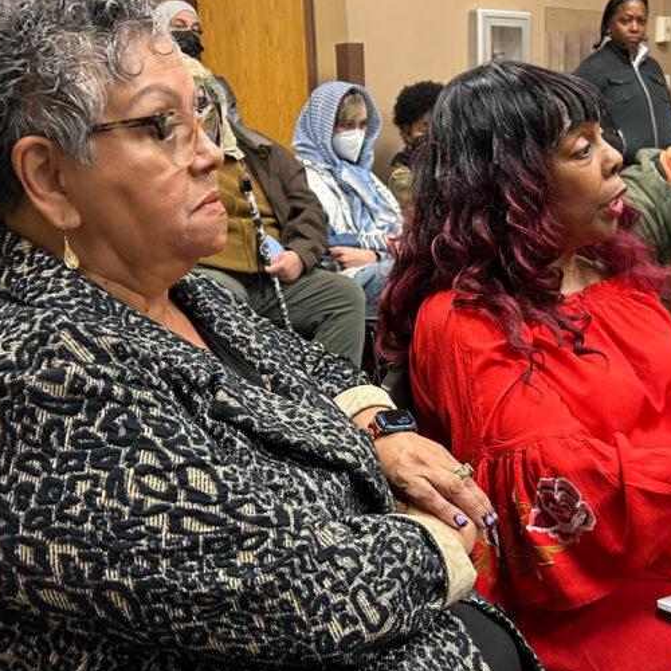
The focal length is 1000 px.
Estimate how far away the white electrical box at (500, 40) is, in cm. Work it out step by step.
Edges: (469, 36), (531, 36)
True size ≈ 33.1 cm
Apparent size = 531 - 469 = 62 px
Distance from the camera = focal length × true size / apparent size = 1000 × 33.1 / 62 = 533.9 cm
